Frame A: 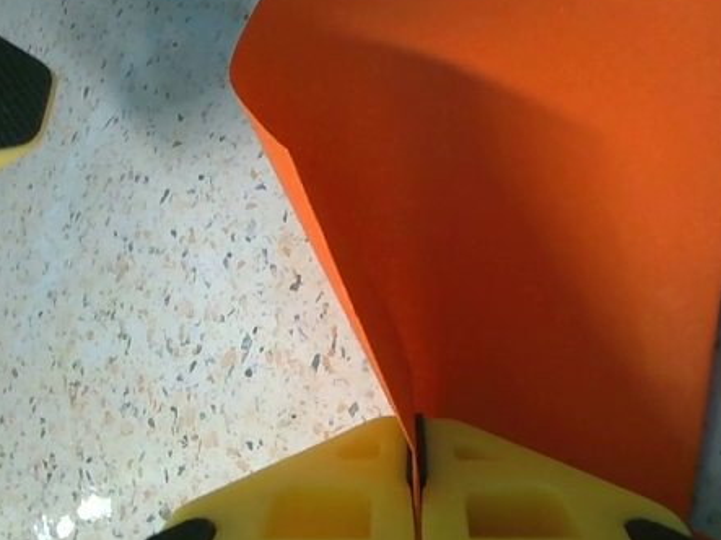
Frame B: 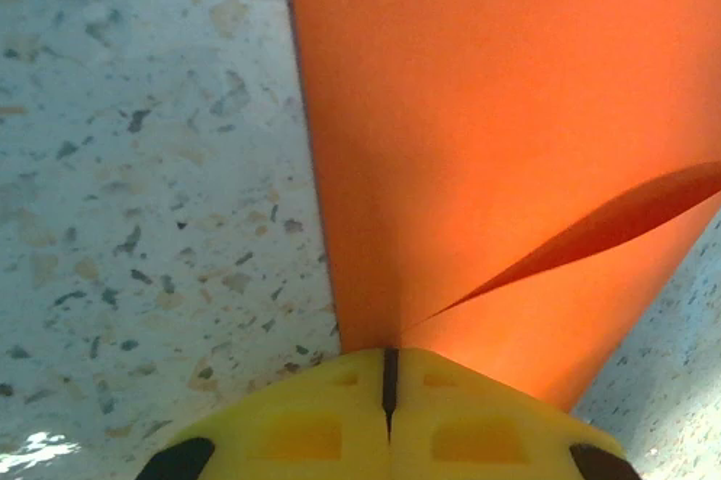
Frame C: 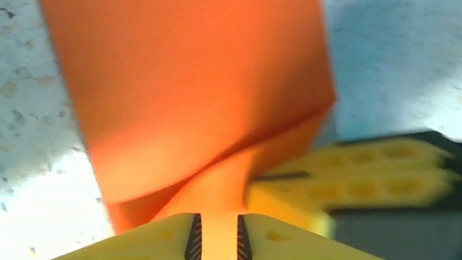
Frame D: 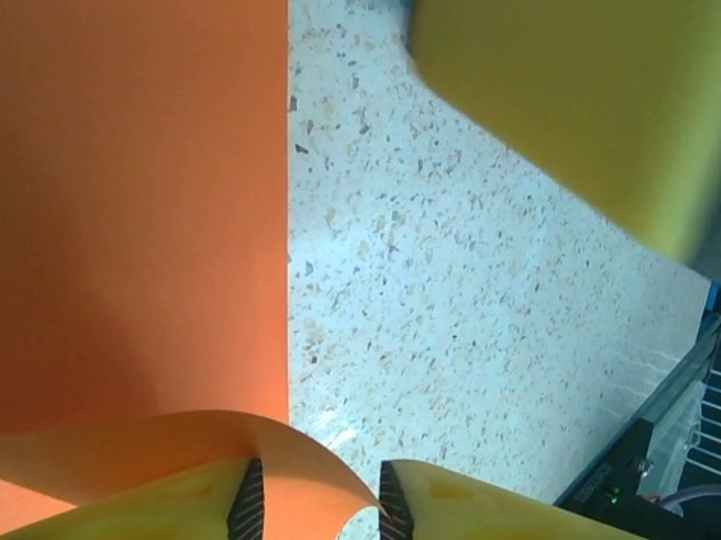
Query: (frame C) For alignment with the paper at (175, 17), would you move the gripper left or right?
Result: Left
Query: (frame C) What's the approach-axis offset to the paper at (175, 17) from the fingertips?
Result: ~4.8 centimetres
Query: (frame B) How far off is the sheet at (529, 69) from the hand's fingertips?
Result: ~5.4 centimetres
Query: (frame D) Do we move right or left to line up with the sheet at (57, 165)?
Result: Left
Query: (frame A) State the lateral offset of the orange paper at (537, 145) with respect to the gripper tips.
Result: Right: 1.9 centimetres
